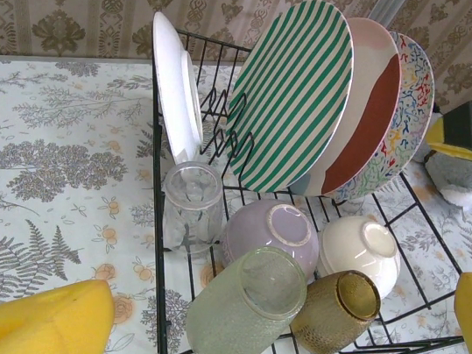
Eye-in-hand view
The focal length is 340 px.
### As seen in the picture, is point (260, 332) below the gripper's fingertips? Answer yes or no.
yes

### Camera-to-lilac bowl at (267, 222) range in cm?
35.1 centimeters

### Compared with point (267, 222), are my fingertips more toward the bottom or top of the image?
bottom

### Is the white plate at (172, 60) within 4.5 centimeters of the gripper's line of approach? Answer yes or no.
no

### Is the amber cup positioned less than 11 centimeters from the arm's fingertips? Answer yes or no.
no

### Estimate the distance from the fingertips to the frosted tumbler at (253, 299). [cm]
15.8 centimeters

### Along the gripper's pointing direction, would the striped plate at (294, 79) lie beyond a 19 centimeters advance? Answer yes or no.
yes

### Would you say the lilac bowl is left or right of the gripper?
left

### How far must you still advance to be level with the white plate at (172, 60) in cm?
27.8 centimeters

